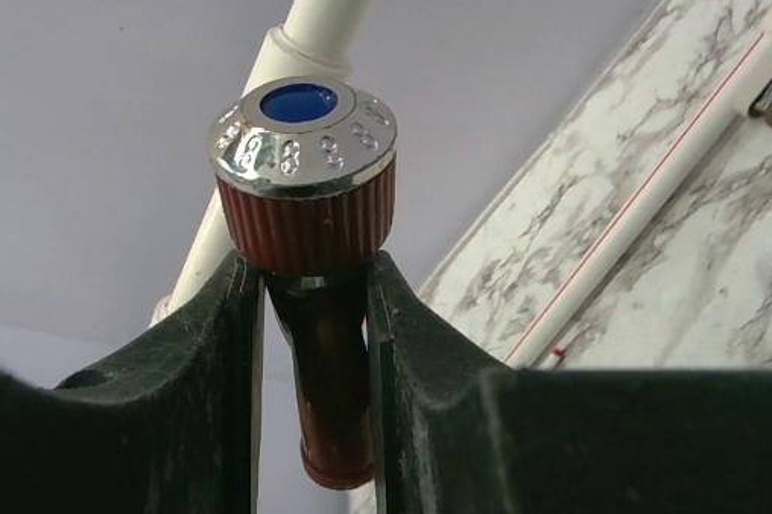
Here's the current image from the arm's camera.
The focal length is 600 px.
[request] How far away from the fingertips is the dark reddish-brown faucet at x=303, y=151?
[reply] 48 millimetres
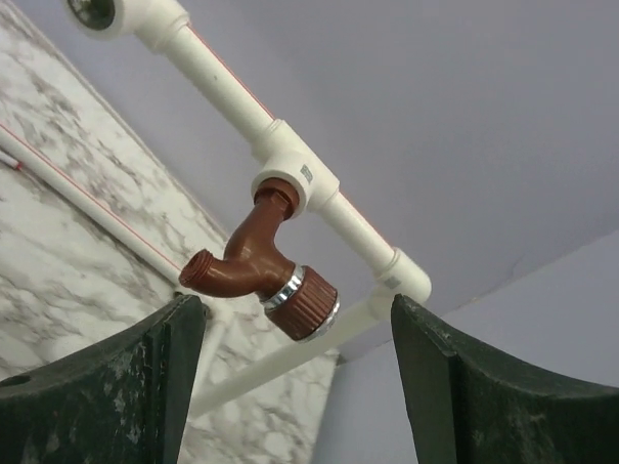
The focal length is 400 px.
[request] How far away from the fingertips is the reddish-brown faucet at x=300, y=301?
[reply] 60 millimetres
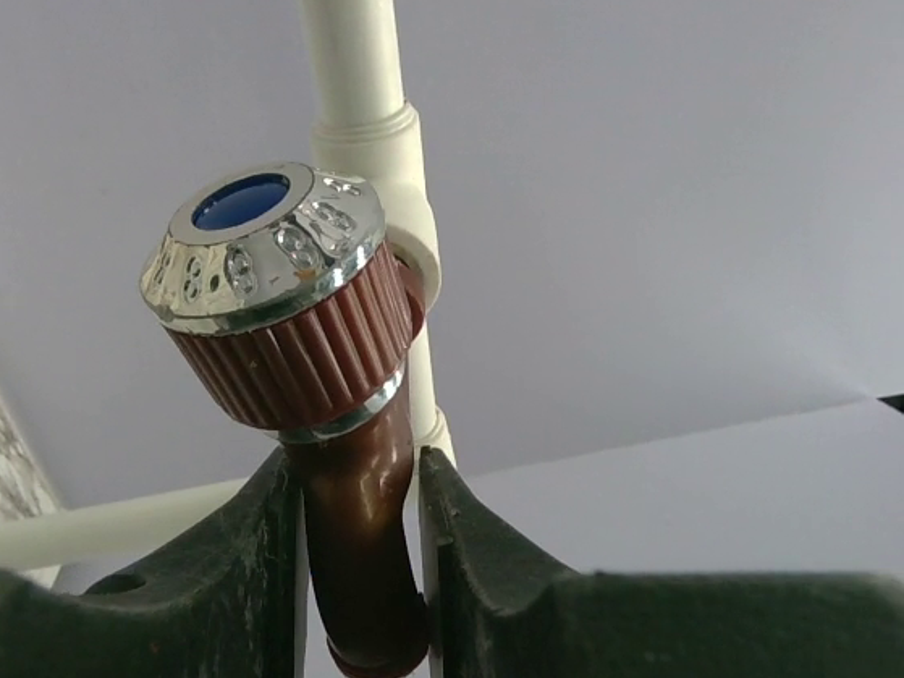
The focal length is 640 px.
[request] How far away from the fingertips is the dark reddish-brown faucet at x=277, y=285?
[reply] 71 millimetres
